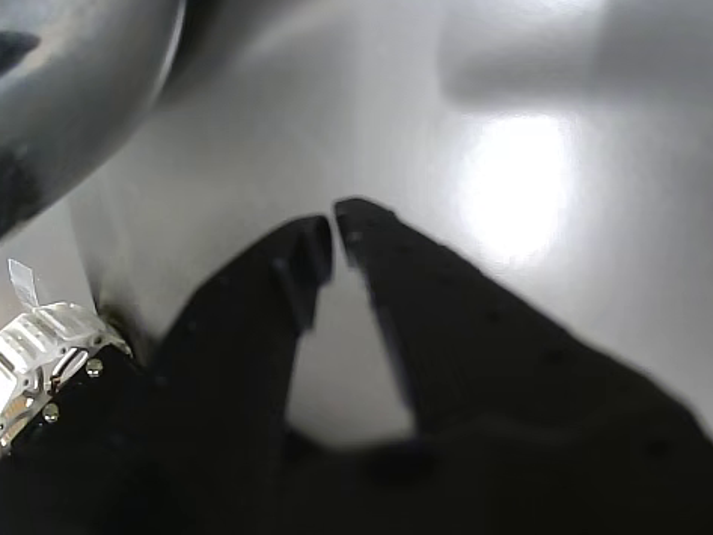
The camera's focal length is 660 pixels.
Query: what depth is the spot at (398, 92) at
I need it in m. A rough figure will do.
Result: 0.14m
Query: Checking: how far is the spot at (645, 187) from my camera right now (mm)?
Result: 117mm
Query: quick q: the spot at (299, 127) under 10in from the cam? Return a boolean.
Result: True
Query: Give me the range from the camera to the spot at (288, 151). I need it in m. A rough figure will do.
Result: 0.17m
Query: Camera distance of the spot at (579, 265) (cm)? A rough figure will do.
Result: 14cm
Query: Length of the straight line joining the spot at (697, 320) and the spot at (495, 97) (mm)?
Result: 65mm
